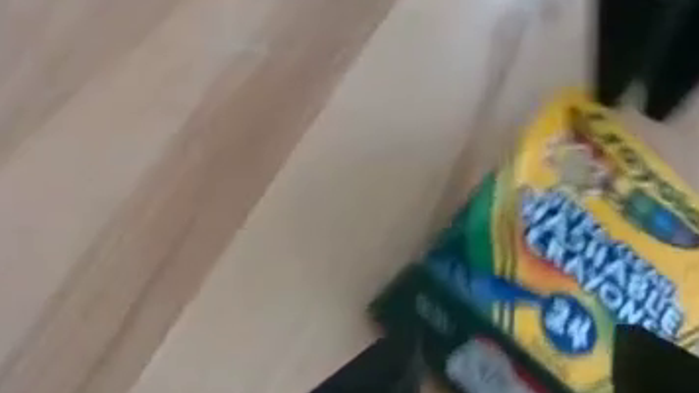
Estimate depth: the spot at 430,81. (Unit: millimetres) Just the number.
209

What's the z-distance of the spot at 52,352 from the camera, in millimetres? Just the number.
128

How far from the camera would you say the spot at 63,40 is, in millimetres? Just the number.
166

Which one is deeper in the image, the spot at 648,87 or the spot at 248,236?
spot at 648,87

If I'm looking through this camera, how far away is the spot at 191,325, in millimetres? Just the number.
140

Give an estimate of the distance between the spot at 232,358 and the spot at 648,87. (Unit: millimetres) Just the number.
152

Give me the range from the camera to the spot at 232,358. (Unit: millimetres) Just the number.
139

Distance of the spot at 191,325 relative to the spot at 248,236, in millimetres? Just the number.
26

